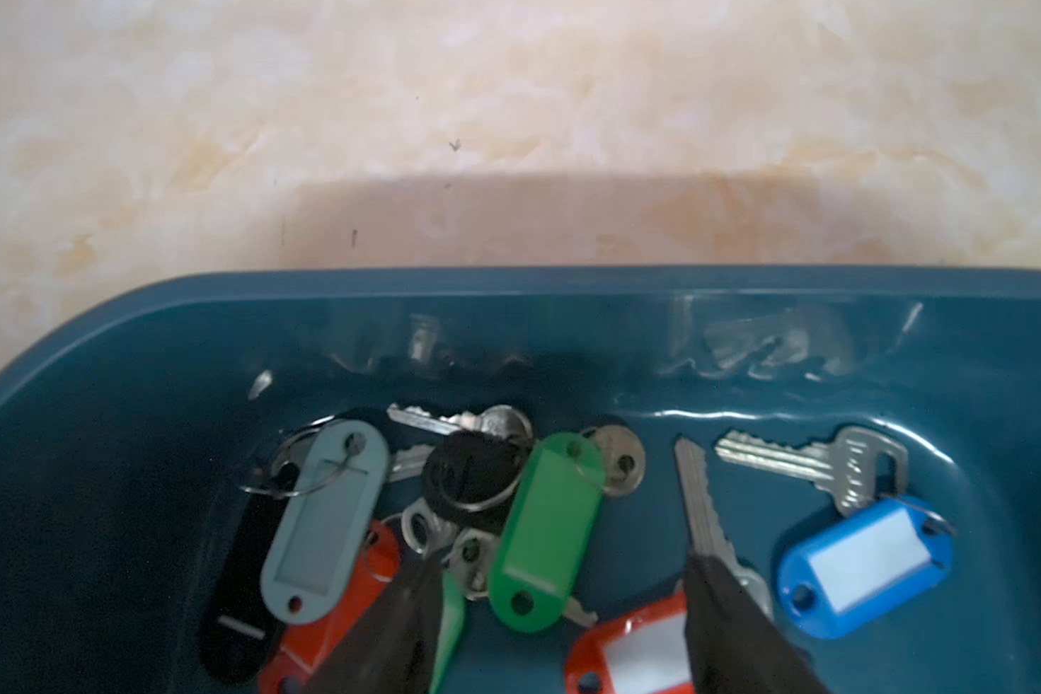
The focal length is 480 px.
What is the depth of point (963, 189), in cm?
16.6
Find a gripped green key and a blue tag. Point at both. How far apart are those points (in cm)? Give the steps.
Gripped green key: pixel (553, 514), depth ≈ 12.8 cm
Blue tag: pixel (878, 558), depth ≈ 12.7 cm
Offset in the image plane ≈ 8.8 cm
Depth offset = 12.8 - 12.7 = 0.1 cm
Distance = √(offset in the image plane² + depth offset²) = √(8.8² + 0.1²) = 8.8 cm
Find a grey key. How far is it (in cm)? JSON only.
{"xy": [836, 464], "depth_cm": 13.7}
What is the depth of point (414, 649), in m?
0.093
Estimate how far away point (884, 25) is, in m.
0.187
